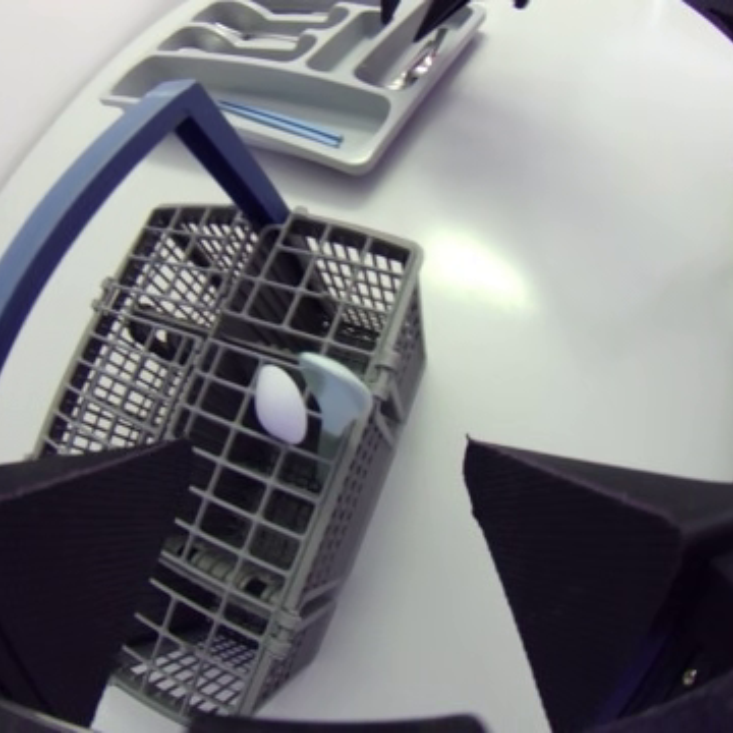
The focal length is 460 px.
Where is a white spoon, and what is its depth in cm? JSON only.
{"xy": [279, 400], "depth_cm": 14.3}
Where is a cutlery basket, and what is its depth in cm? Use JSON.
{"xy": [312, 231], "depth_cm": 20.5}
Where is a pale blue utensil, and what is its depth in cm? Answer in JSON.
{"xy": [336, 387], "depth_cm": 13.6}
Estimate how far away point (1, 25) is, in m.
0.419
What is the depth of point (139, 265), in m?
0.226
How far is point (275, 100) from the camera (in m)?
0.423
